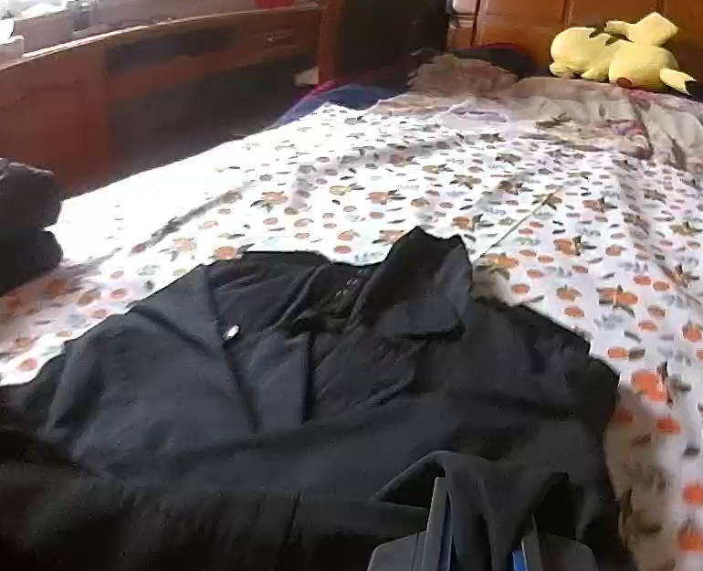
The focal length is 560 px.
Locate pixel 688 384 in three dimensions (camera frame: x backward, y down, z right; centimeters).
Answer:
(-41.4, 8.1, 28.7)

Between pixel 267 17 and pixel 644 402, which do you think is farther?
pixel 267 17

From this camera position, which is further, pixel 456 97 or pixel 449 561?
pixel 456 97

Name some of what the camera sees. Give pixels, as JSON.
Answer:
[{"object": "black shirt", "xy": [299, 389]}]

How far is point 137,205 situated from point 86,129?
710 mm

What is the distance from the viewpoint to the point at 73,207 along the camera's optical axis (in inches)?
33.60

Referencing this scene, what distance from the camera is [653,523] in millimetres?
298

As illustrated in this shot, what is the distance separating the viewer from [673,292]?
54.6cm

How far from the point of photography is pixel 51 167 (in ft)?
4.276

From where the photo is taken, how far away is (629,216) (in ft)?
2.438

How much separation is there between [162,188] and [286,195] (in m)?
0.243

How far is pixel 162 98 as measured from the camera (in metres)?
1.552

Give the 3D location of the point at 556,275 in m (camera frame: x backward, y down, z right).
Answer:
(-0.598, -0.014, 0.227)

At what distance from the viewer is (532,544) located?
88 millimetres

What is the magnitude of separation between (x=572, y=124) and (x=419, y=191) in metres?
0.702

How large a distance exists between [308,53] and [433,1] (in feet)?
1.626

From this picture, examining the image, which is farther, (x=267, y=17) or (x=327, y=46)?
(x=267, y=17)

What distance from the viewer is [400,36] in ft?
5.550
